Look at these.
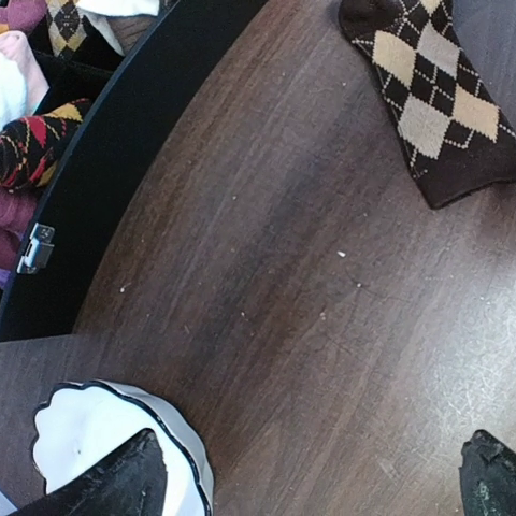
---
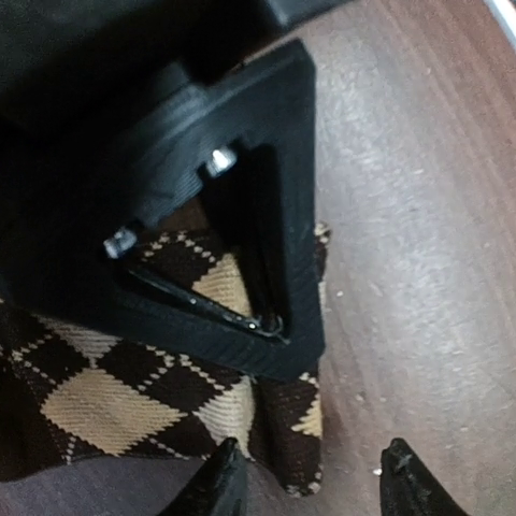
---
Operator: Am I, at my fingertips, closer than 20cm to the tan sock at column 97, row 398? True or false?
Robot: true
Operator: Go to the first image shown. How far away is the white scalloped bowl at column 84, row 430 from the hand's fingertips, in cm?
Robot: 21.5cm
